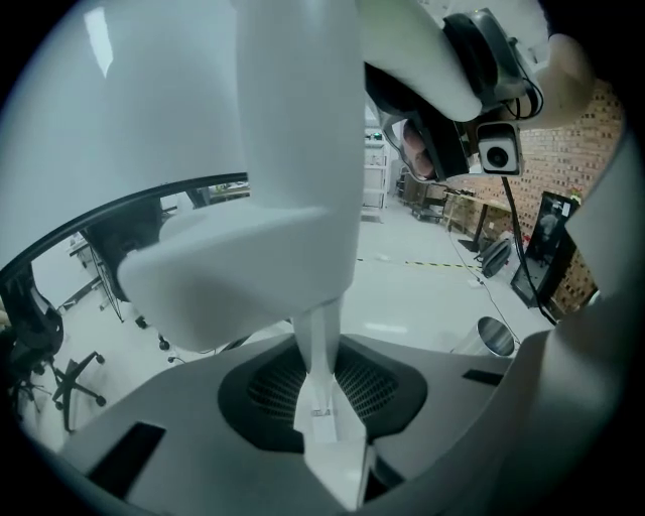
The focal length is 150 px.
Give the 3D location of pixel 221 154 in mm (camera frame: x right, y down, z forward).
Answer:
(-202, -207, 256)

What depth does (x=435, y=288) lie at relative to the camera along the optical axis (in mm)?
1124

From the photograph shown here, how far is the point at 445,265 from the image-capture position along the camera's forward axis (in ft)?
4.657

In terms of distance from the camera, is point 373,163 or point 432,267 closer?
point 432,267

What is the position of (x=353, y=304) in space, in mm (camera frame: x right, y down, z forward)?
(257, 375, 1051)

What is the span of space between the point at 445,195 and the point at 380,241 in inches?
77.25

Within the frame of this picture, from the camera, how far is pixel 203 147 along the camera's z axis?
8.60 inches

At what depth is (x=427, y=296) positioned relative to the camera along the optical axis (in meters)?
1.054

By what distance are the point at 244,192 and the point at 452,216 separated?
3.878 m

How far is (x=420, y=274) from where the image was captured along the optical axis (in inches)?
51.73

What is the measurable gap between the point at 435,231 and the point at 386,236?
3.856 ft

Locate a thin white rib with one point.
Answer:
[320,372]

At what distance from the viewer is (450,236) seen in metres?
2.174

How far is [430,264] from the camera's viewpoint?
1.456 metres

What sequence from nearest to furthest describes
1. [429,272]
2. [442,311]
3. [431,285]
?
[442,311] < [431,285] < [429,272]

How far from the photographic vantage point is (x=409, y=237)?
2122 mm

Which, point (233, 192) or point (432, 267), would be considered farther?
point (233, 192)

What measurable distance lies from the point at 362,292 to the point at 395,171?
24.388 ft
